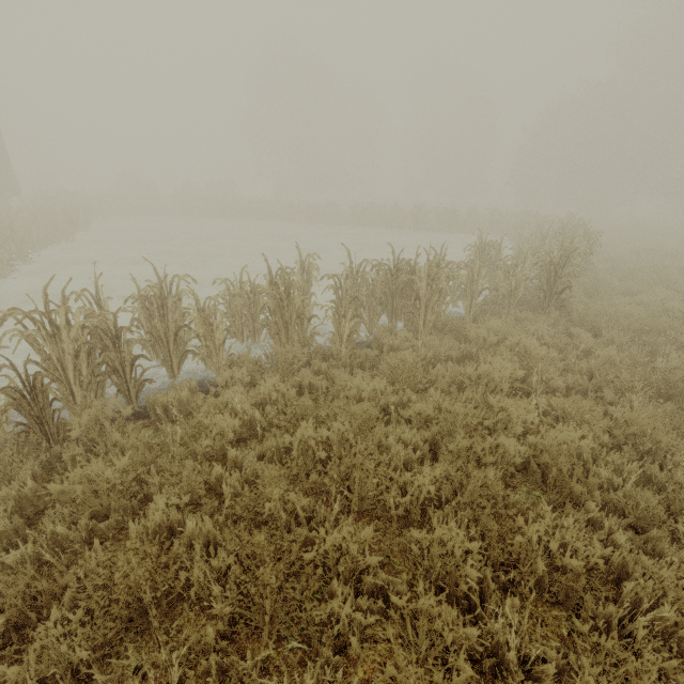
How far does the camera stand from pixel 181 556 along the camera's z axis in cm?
282

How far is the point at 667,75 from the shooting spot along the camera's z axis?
93.1 feet

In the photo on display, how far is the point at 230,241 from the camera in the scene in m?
21.3

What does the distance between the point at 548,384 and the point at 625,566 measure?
3133 millimetres

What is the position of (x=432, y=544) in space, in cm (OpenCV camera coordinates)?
(81, 181, 306)

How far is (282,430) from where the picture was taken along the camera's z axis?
4.28m

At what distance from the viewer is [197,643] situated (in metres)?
2.33

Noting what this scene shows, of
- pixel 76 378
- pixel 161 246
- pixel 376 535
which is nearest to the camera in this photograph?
pixel 376 535

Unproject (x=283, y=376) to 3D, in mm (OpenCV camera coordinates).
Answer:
(-972, 580, 5707)

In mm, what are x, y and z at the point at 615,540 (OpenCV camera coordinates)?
(2634, 1912, 3299)

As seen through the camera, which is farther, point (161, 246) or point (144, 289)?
point (161, 246)

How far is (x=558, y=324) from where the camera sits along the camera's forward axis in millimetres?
7801

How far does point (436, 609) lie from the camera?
2256 millimetres

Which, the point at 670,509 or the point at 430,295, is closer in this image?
the point at 670,509

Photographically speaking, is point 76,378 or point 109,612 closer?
point 109,612

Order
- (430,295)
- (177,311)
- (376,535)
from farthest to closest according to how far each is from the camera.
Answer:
(430,295) > (177,311) > (376,535)

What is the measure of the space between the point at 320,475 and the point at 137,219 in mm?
31841

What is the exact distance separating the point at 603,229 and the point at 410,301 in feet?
93.8

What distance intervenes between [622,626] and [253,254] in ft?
59.9

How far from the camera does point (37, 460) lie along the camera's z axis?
3635 mm
